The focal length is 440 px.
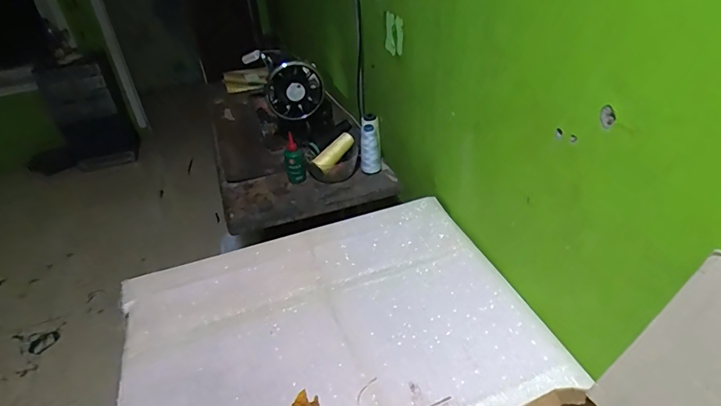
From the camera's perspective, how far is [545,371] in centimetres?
59.1

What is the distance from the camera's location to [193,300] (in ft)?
2.432

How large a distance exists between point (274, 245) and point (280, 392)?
302 millimetres

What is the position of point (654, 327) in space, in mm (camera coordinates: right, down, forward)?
(275, 116, 414)

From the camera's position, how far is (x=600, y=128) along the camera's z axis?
0.471 metres

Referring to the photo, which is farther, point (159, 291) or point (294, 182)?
point (294, 182)

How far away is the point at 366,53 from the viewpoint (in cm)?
106.8

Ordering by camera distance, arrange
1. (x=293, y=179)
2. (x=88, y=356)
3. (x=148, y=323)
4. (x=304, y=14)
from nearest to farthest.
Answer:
(x=148, y=323) → (x=293, y=179) → (x=304, y=14) → (x=88, y=356)

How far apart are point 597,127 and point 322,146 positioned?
2.042 feet

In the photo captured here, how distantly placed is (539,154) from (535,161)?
0.050ft

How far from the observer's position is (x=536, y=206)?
0.615 m

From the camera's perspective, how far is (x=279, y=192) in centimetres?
98.2

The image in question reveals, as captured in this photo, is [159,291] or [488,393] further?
[159,291]

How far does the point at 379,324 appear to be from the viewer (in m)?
0.679

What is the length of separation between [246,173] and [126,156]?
1793 mm

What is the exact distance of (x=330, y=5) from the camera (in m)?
1.177

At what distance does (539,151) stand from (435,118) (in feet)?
0.951

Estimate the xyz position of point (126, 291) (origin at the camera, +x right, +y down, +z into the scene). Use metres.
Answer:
(-0.405, 0.153, 0.763)

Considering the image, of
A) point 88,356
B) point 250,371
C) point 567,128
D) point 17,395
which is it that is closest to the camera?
point 567,128

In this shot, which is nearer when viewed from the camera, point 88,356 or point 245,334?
point 245,334

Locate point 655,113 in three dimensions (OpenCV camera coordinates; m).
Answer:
(0.276, -0.084, 0.413)

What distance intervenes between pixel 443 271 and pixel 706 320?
410 mm

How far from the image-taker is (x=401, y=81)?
0.957 m
